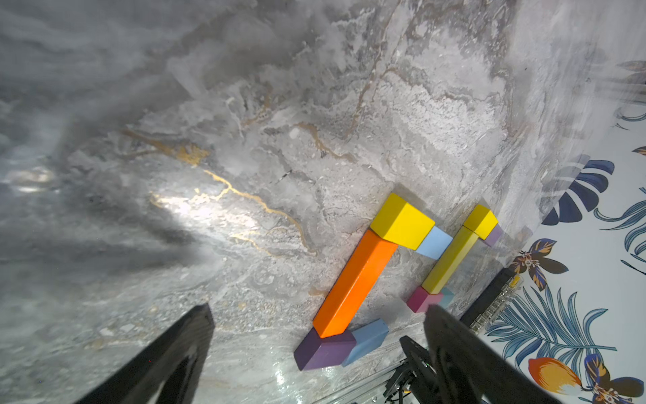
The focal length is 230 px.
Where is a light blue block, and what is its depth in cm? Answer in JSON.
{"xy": [435, 242], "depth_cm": 21.3}
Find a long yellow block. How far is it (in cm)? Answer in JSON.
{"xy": [450, 262], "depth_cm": 27.7}
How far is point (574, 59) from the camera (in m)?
0.241
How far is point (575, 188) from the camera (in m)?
0.610
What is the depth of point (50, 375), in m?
0.097
